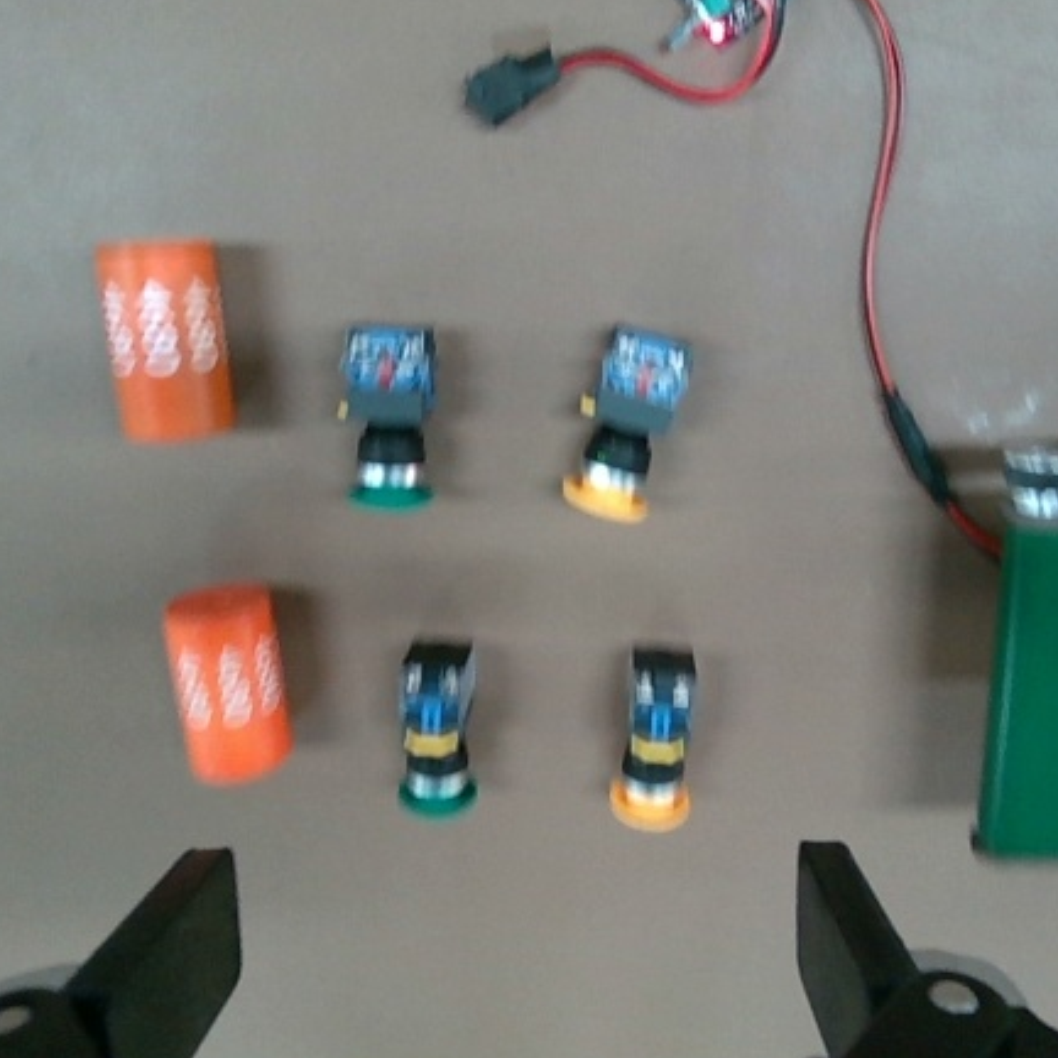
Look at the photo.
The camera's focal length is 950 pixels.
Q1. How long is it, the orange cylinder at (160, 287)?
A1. 3.1 inches

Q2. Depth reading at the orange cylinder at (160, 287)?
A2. 14.7 inches

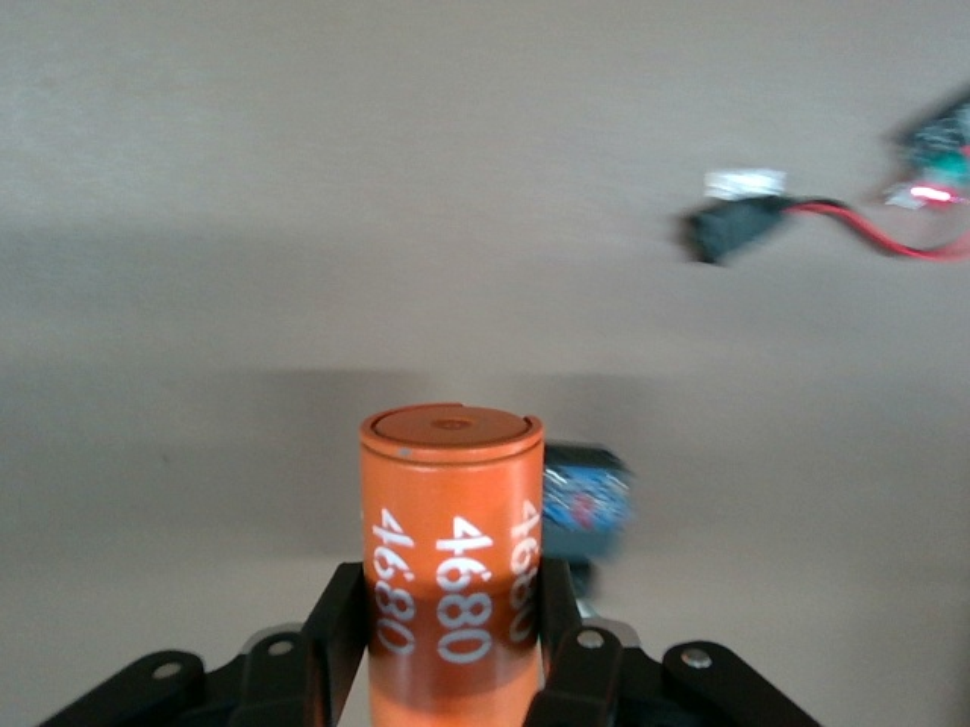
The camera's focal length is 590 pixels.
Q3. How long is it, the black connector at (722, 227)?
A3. 1.4 inches

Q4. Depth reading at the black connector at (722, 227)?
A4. 8.7 inches

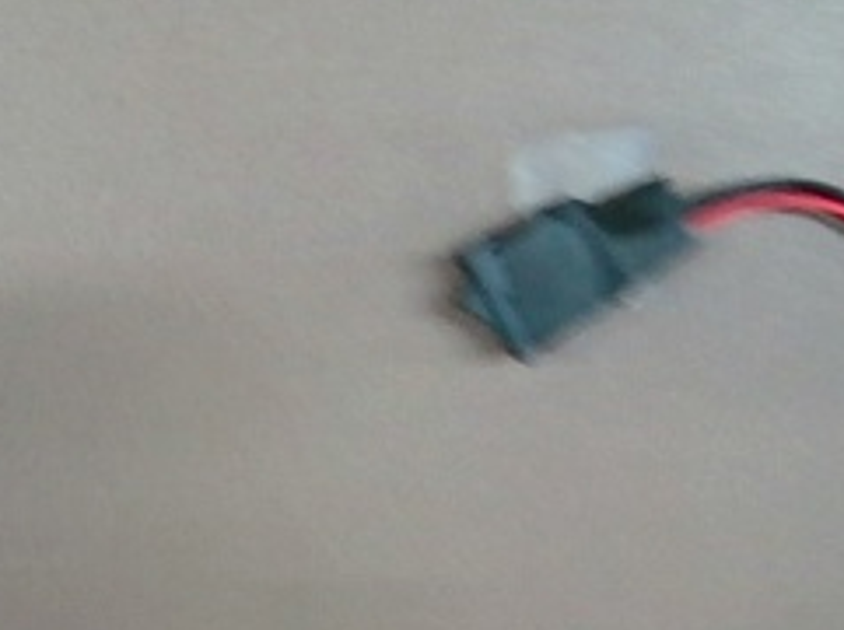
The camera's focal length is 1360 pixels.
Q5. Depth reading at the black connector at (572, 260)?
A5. 8.6 inches

